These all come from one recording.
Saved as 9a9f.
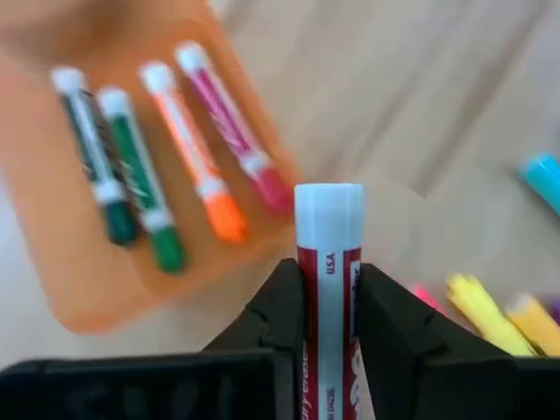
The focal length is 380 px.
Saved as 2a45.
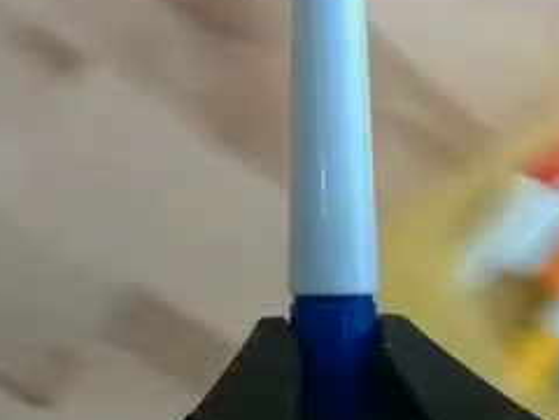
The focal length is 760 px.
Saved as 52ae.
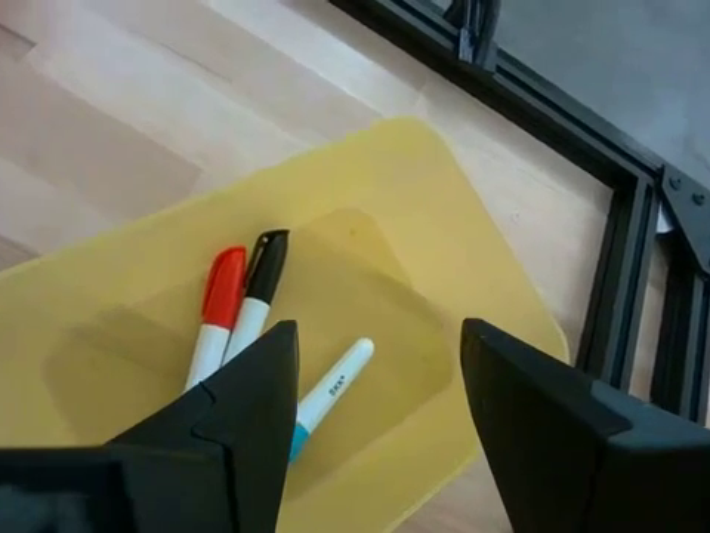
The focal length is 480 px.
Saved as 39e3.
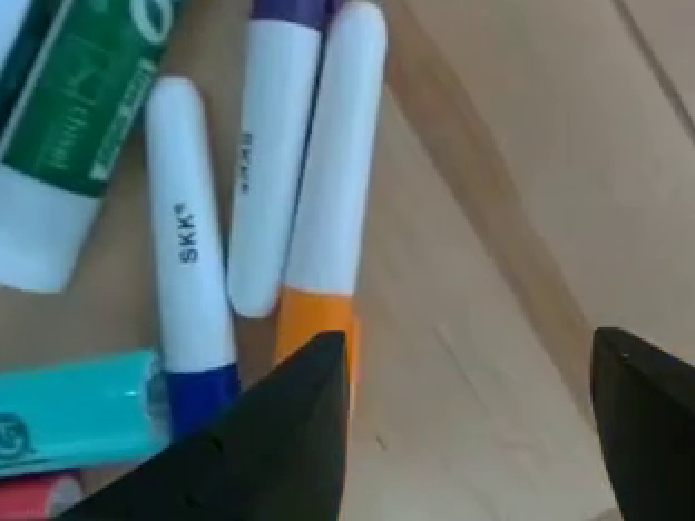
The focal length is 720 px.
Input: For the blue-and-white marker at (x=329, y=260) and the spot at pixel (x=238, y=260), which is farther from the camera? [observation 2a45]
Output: Depth comparison of the blue-and-white marker at (x=329, y=260) and the spot at pixel (x=238, y=260): the farther is the spot at pixel (x=238, y=260).
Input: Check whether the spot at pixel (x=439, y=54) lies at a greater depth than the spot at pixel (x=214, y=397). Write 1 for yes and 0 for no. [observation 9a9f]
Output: 1
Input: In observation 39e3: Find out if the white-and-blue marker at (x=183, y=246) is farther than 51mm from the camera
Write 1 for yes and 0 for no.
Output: 1
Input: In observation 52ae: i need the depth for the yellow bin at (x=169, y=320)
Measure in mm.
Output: Relative to the camera, the yellow bin at (x=169, y=320) sits at a depth of 210mm.
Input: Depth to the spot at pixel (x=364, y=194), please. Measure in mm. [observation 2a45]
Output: The spot at pixel (x=364, y=194) has a depth from the camera of 102mm.
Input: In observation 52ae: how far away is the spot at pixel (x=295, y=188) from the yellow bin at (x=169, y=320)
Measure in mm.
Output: Straight-line distance, the yellow bin at (x=169, y=320) to the spot at pixel (x=295, y=188): 90mm.
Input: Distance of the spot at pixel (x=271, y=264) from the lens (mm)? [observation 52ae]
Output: The distance between the lens and the spot at pixel (x=271, y=264) is 221mm.
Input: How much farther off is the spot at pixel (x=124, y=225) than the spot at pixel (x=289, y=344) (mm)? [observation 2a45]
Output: Along the optical axis, the spot at pixel (x=124, y=225) is offset behind the spot at pixel (x=289, y=344) by 118mm.
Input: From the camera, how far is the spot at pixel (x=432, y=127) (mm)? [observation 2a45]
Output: The range from the camera to the spot at pixel (x=432, y=127) is 241mm.
